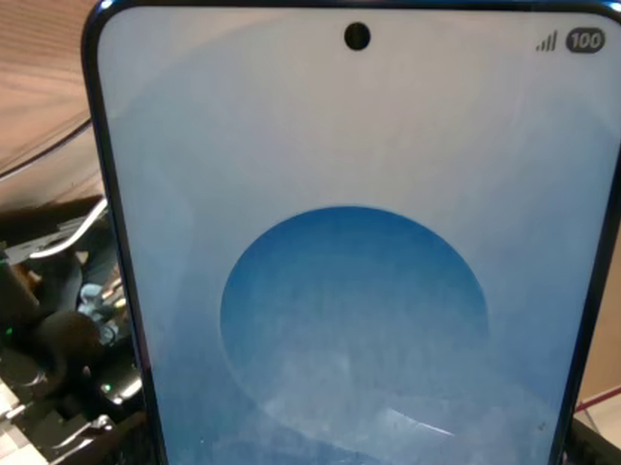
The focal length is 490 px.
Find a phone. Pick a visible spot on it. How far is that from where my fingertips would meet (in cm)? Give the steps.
Where the fingertips would meet: at (355, 441), depth: about 9.5 cm
Phone: at (367, 151), depth: about 6.8 cm
Forward = object depth - fingertip depth = 6.8 - 9.5 = -2.7 cm
Right of the fingertips: about 0.2 cm
Down from the fingertips: about -5.0 cm
Straight-line distance = sqrt(forward^2 + right^2 + down^2) = sqrt((-2.7)^2 + 0.2^2 + (-5.0)^2) = 5.7 cm
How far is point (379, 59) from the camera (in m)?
0.063
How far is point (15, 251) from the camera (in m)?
0.476
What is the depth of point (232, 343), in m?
0.080
